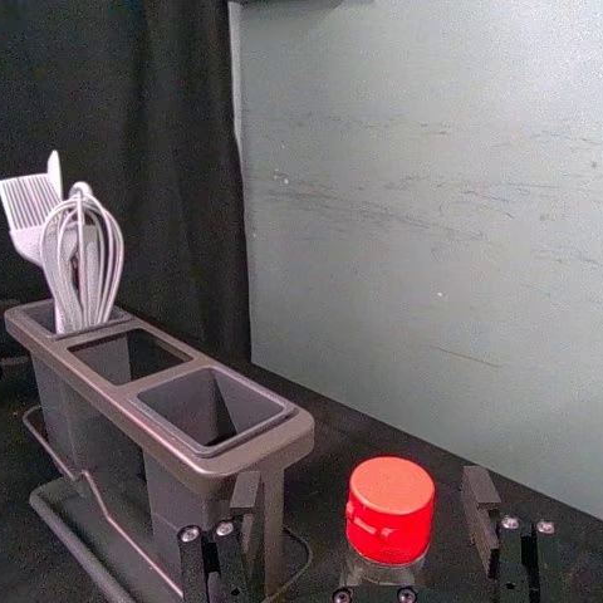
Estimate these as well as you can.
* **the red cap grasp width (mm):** 28
